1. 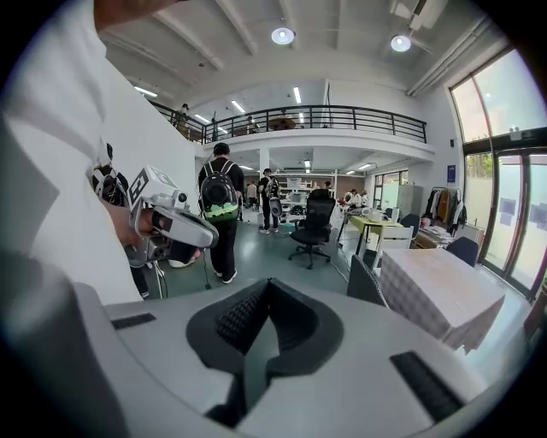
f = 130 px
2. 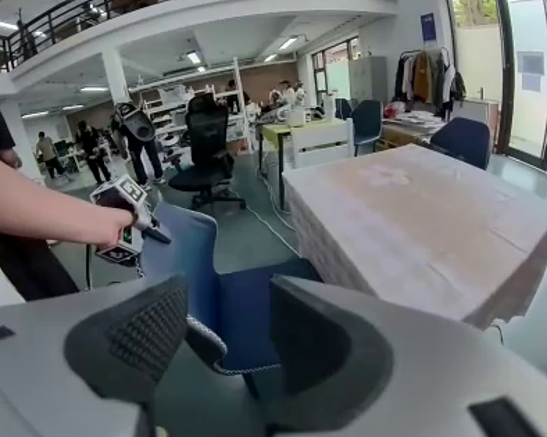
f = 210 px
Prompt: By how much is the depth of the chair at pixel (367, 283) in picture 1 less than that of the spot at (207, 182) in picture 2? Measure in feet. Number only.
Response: 4.0

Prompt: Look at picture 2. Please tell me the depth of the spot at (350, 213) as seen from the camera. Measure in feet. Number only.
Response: 1.8

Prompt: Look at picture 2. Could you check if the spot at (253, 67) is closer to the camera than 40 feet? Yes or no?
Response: yes

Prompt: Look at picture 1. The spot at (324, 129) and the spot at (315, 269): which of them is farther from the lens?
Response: spot at (324, 129)

